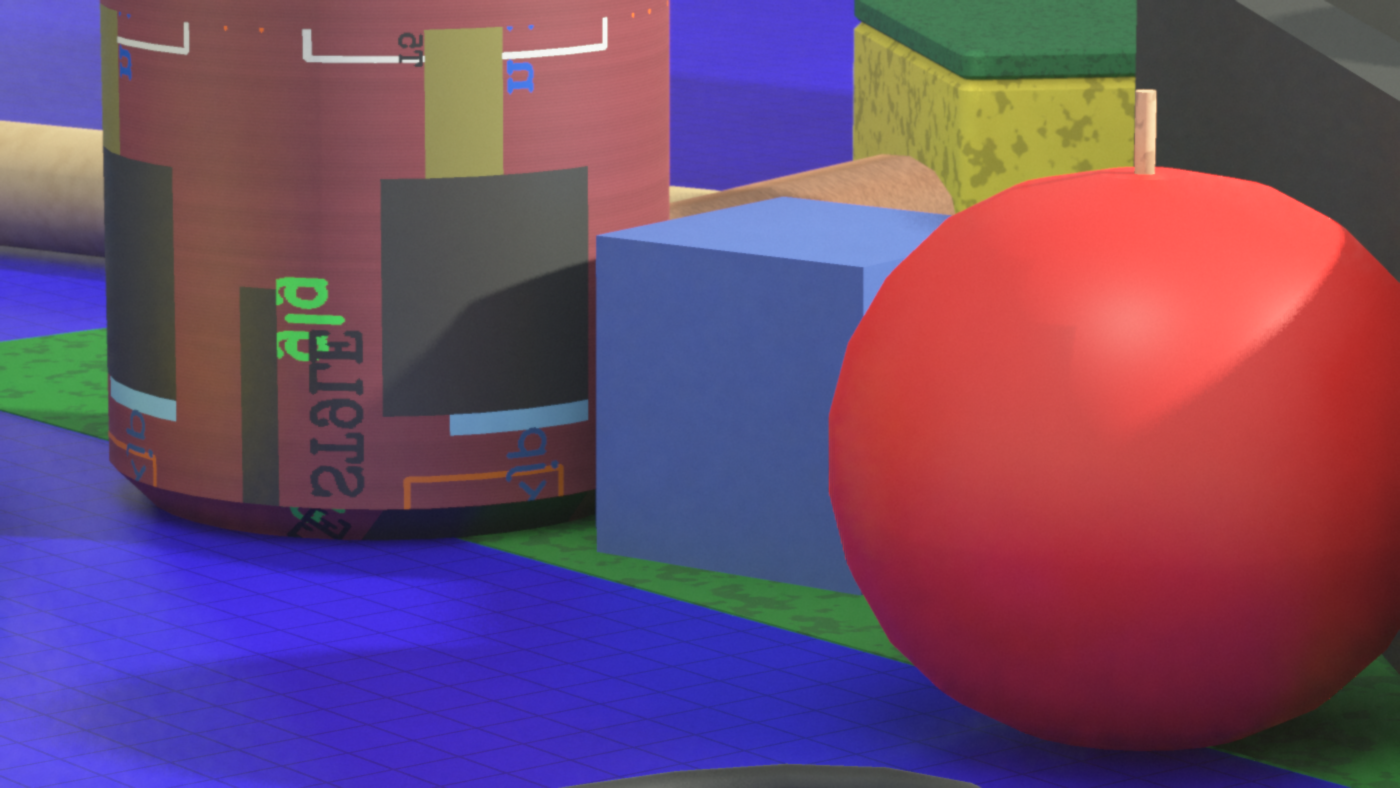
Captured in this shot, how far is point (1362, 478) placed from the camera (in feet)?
1.920

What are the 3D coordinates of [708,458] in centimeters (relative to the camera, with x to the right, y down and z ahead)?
(0.1, 0.9, 71.0)

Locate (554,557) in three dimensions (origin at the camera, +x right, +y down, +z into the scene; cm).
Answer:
(-2.1, 2.4, 72.1)

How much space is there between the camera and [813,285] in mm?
694

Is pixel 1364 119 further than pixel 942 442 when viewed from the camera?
Yes

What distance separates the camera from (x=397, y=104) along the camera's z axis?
0.714 meters

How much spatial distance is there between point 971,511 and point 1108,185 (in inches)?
1.83

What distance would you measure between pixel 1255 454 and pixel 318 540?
0.647ft

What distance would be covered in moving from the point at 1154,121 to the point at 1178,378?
43 mm

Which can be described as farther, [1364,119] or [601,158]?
[601,158]

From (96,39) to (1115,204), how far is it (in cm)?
78.7

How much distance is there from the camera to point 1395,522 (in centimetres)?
59.1

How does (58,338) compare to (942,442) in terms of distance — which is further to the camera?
(58,338)

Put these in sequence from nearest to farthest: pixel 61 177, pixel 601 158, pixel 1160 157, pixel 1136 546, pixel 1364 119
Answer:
pixel 1136 546
pixel 1364 119
pixel 601 158
pixel 1160 157
pixel 61 177

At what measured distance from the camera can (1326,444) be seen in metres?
0.582

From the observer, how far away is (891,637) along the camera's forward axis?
2.005 feet

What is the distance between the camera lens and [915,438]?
23.23 inches

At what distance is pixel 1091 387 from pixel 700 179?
0.519 metres

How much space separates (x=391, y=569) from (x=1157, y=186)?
159 mm

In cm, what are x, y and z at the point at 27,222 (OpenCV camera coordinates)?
(-13.3, -3.4, 97.7)

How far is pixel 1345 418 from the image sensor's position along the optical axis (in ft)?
1.917

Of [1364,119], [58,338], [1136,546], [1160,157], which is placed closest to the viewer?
[1136,546]

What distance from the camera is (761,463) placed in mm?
704
